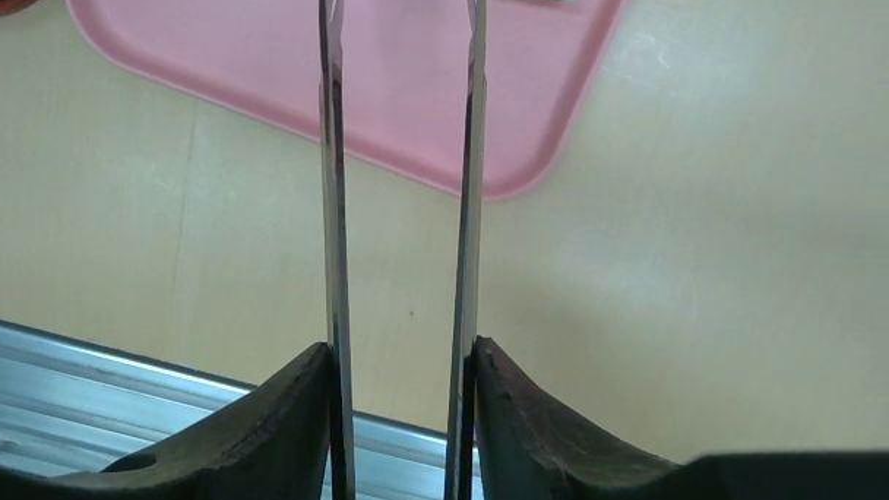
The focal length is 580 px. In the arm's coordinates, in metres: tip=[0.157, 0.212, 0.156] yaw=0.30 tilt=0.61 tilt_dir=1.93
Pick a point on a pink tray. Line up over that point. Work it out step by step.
Pink tray: pixel (205, 12)
Where the gripper would land: (426, 249)
Error right in the picture ≈ -0.093 m
Error up in the picture ≈ 0.105 m
Picture right, in the arm's axes = (cos(yaw), sin(yaw)) = (cos(0.30), sin(0.30)) = (0.955, 0.296)
Picture up, in the arm's axes = (-sin(yaw), cos(yaw)) = (-0.296, 0.955)
Move = error right × picture right + error up × picture up = -0.093 × (0.955, 0.296) + 0.105 × (-0.296, 0.955) = (-0.120, 0.073) m
Goal = tip + move = (0.157, 0.212) + (-0.120, 0.073) = (0.037, 0.285) m
Distance to move = √((-0.120)² + 0.073²) = 0.140 m
Lined up before the move (within 0.02 m)? 0.140 ≥ 0.02, so no
